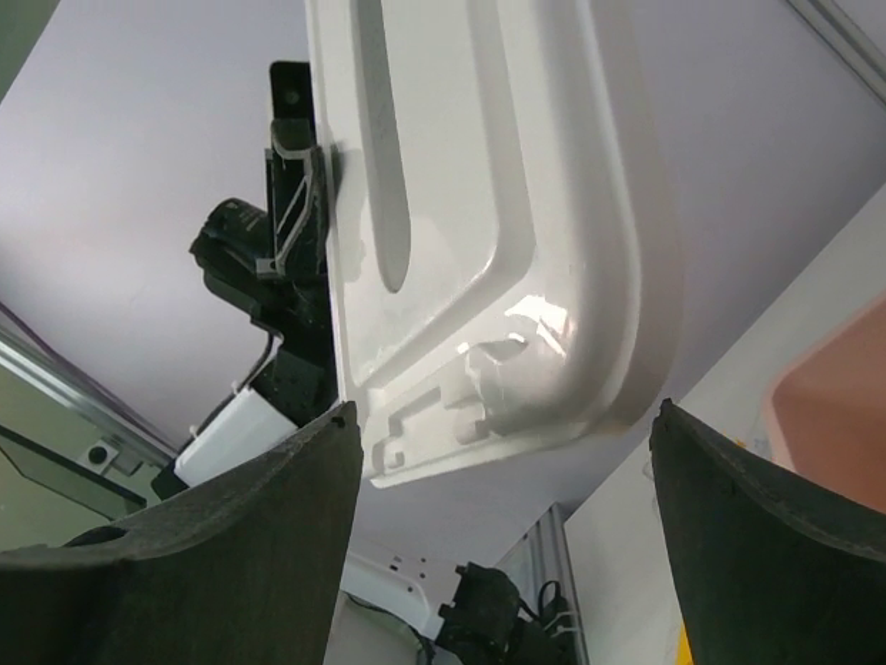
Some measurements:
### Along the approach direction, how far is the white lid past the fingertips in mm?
18 mm

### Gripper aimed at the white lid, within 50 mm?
yes

